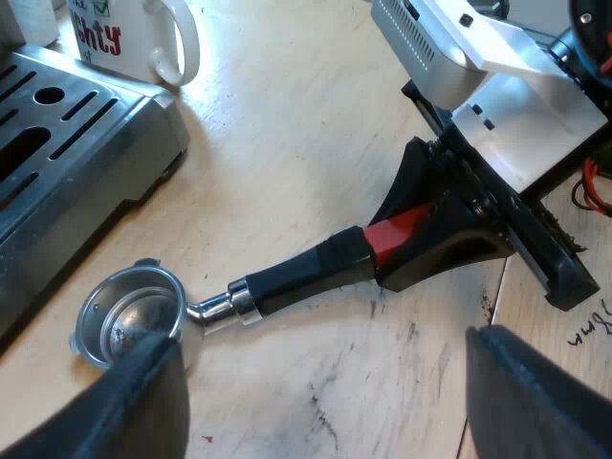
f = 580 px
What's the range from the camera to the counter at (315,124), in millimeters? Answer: 480 mm.
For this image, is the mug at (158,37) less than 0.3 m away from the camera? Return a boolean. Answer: False
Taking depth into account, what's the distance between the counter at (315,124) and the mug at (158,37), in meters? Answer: 0.142 m.
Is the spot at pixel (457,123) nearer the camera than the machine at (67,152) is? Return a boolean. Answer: True
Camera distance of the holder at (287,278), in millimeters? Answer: 316 mm.
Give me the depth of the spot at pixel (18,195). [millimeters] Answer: 325 mm.
